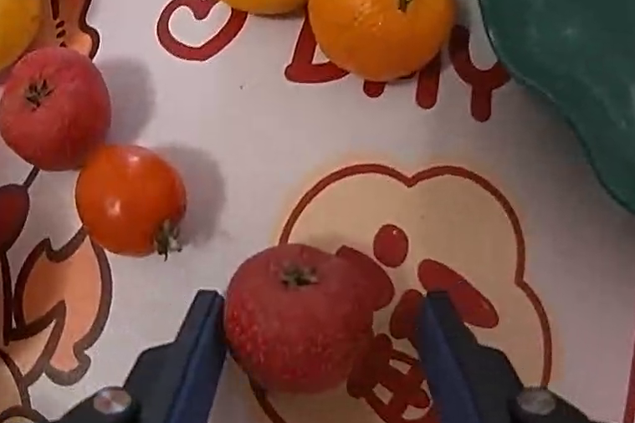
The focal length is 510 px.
[request] Would turning the camera to the right make the orange tomato at (129, 197) drift toward the edge of the frame? Return JSON.
[reply] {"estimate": "yes"}
[request] Which sits closer to the frame's right border: the orange tomato at (129, 197) or the mandarin at (381, 7)? Return JSON.
[reply] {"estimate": "the mandarin"}
